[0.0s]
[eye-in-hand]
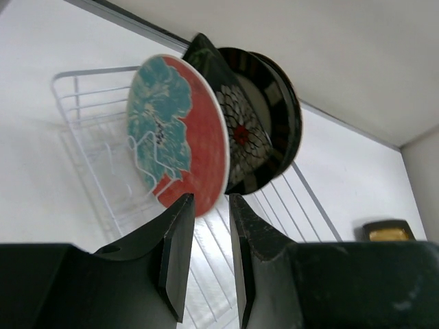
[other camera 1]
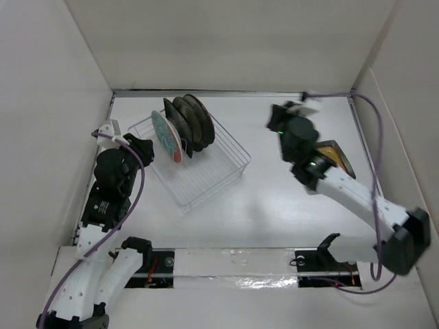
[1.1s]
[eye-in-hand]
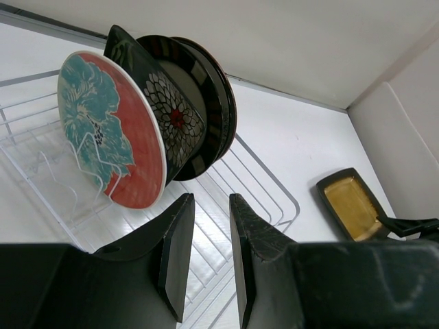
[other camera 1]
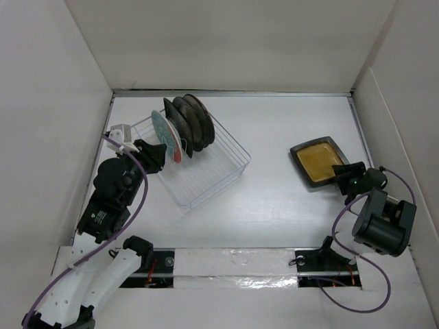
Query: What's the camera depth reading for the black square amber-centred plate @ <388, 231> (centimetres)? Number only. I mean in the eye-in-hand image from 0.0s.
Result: 66.2
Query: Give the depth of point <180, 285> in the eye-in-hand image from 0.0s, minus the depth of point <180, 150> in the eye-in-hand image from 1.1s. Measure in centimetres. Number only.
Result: -26.7
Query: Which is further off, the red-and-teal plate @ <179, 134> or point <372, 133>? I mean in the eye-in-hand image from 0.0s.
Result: point <372, 133>
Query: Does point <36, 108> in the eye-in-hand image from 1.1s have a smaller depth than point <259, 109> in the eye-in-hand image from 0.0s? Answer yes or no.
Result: no
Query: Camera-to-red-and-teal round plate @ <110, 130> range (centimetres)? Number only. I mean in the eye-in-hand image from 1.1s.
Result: 35.9
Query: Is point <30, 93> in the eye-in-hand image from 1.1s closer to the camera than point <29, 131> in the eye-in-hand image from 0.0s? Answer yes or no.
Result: no
